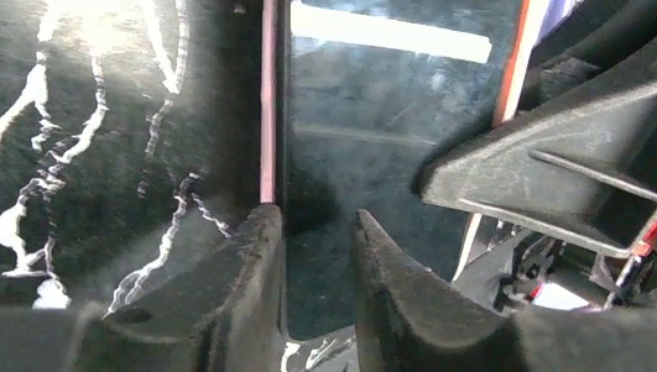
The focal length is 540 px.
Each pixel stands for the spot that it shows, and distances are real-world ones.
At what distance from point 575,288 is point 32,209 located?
1.550ft

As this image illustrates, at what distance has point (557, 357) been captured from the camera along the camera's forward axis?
0.033 meters

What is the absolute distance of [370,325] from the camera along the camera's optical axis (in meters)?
0.100

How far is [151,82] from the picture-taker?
0.124 m

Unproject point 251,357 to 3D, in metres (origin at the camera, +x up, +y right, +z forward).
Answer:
(-0.030, -0.014, 0.097)

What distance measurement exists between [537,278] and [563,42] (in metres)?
0.331

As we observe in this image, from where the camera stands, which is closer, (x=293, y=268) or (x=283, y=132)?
(x=283, y=132)

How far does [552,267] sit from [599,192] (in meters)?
0.334

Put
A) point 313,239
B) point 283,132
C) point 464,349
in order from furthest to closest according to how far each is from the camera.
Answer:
point 313,239, point 283,132, point 464,349

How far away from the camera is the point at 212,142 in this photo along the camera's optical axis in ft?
0.481

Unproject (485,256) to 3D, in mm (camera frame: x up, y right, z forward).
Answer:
(-49, 110, 379)

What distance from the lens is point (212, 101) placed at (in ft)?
0.460

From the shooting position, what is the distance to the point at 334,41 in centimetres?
12.9

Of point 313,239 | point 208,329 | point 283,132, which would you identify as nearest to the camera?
point 208,329

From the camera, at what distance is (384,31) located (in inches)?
5.23

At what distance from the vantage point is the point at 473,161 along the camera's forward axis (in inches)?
6.25

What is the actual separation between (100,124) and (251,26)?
0.151 feet

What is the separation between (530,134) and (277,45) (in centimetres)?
8.1

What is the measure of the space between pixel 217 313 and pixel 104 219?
0.069m

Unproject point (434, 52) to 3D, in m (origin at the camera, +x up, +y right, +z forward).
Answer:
(0.036, 0.029, 0.142)

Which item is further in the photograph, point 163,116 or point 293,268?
point 293,268

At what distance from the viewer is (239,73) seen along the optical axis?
143 mm
